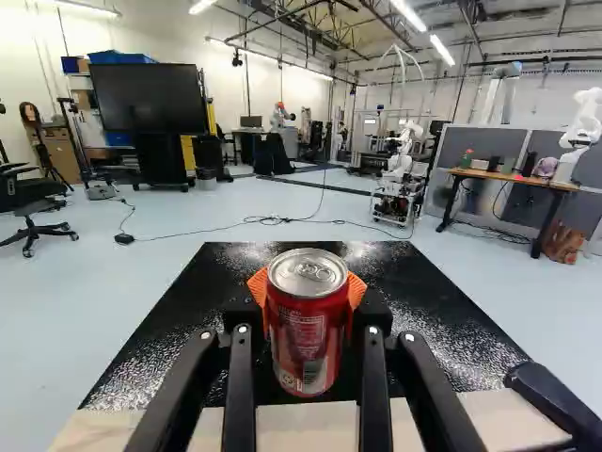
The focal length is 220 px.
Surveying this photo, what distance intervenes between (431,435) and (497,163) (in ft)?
10.63

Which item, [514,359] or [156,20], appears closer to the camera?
[514,359]

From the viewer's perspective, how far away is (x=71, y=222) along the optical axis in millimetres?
2538

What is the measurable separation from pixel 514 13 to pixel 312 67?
535.4 cm

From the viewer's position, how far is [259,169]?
5.63 meters

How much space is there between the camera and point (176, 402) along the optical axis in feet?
0.29

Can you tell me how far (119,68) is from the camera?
2.94m

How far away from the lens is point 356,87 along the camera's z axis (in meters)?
7.17

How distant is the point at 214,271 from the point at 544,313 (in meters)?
2.10

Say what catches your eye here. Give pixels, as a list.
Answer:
- red drink can (308, 329)

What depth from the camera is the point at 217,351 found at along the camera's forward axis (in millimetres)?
118

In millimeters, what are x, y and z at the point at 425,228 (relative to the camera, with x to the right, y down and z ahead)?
(1457, -115, 2830)

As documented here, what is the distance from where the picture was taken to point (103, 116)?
10.626 feet

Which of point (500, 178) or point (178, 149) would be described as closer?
point (500, 178)

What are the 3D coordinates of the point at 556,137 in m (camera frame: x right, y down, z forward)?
(2.539, -1.030, 2.226)

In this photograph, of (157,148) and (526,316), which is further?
(157,148)

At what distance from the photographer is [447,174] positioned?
2.98 meters

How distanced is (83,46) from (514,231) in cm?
758.4
